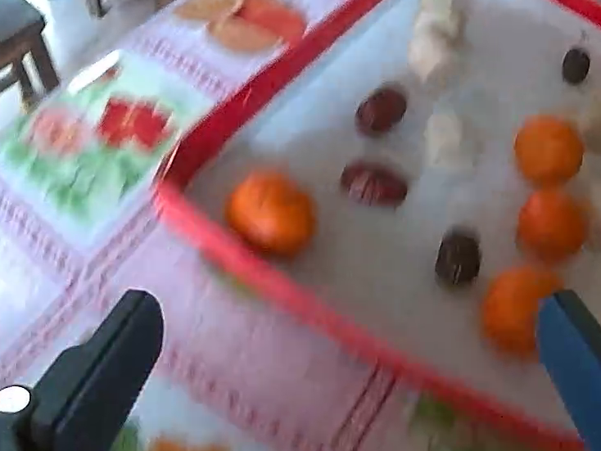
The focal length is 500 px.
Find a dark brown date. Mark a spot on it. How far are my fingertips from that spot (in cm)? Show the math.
Where the fingertips would meet: at (346, 285), depth ≈ 13.1 cm
Dark brown date: at (370, 183), depth ≈ 21.3 cm
Ahead = object depth - fingertip depth = 21.3 - 13.1 = 8.2 cm
Right of the fingertips ≈ 1.0 cm
Down from the fingertips ≈ -2.2 cm
Total distance = sqrt(ahead^2 + right^2 + down^2) = sqrt(8.2^2 + 1.0^2 + (-2.2)^2) = 8.5 cm
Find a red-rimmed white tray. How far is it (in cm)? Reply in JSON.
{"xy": [365, 283], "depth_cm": 20.0}
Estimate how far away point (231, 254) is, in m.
0.18
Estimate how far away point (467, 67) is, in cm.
29.5
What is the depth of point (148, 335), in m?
0.09
